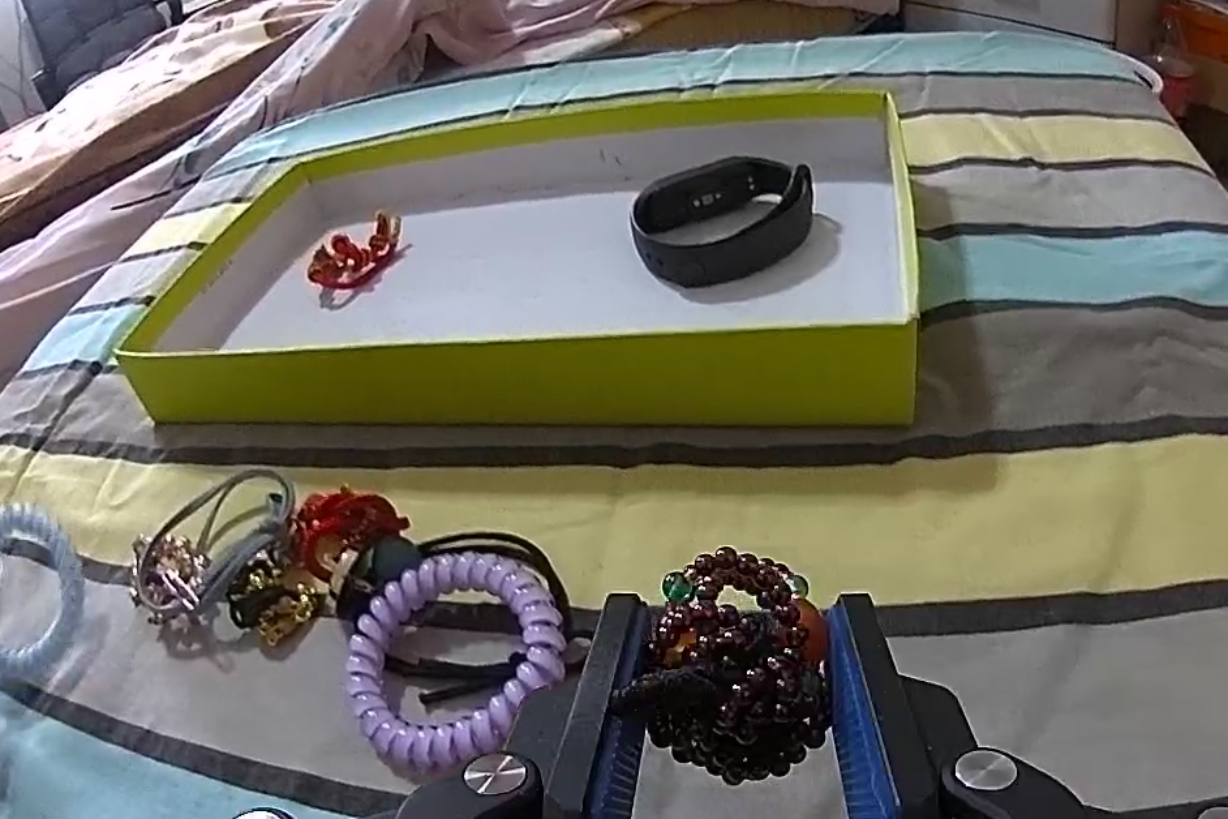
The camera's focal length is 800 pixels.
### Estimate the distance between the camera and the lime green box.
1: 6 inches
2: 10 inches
2

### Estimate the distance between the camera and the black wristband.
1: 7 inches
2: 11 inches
2

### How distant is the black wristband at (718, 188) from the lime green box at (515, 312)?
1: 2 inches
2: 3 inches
2

